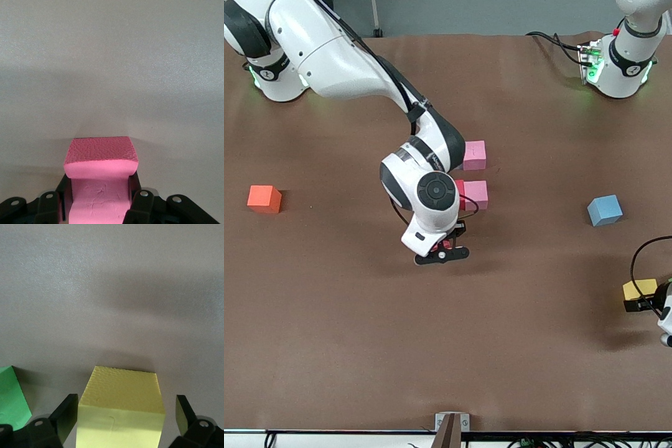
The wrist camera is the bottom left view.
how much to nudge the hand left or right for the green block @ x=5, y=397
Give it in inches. Approximately 4.3 in left.
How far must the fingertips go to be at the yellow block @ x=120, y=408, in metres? 0.042 m from the fingertips.
